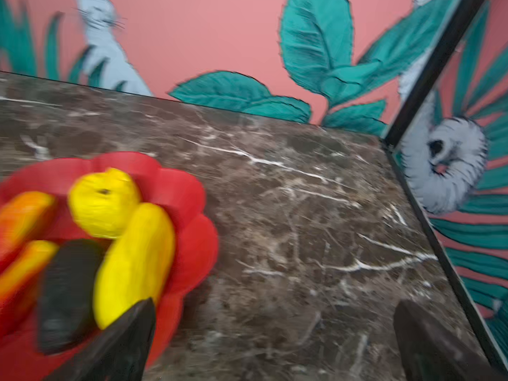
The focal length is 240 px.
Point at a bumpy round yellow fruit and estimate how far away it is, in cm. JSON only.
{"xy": [103, 199], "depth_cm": 23.5}
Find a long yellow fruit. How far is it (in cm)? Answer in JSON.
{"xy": [132, 275], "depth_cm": 19.5}
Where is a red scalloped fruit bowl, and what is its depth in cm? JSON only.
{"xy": [9, 359], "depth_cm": 18.2}
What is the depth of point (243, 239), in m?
0.31
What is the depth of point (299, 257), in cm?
30.4
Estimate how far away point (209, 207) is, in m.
0.33
